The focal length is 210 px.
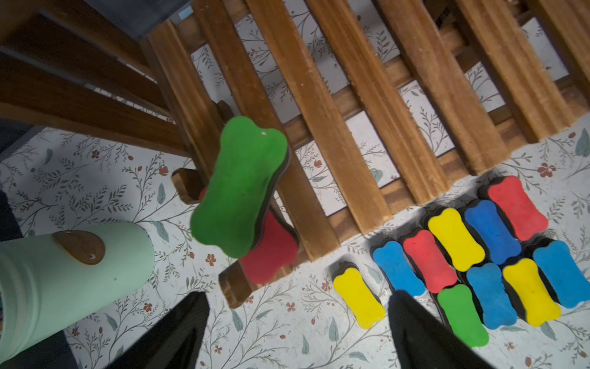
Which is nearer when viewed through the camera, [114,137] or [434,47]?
[114,137]

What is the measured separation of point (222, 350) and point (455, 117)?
0.385 m

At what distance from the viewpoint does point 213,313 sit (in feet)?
1.019

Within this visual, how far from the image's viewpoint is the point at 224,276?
0.441 ft

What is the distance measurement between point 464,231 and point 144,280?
1.475ft

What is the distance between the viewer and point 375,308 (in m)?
0.261

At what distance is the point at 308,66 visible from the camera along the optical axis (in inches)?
5.70

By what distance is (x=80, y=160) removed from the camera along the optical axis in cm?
34.6

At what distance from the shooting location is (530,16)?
144 millimetres

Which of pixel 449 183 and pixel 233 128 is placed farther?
pixel 449 183

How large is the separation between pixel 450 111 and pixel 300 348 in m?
0.319

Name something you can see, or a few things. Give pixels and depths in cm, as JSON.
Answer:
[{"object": "red eraser", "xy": [272, 251], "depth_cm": 12.8}, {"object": "green eraser", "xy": [239, 188], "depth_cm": 11.1}]

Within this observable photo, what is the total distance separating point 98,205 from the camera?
0.341 meters

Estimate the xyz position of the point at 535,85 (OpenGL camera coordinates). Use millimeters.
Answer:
(149, 58, -128)

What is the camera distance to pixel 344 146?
14.2 cm

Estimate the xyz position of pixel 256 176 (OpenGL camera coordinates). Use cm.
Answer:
(-2.1, 0.4, -11.1)

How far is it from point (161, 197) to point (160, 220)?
34 millimetres

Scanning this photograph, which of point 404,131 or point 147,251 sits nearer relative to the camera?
point 404,131
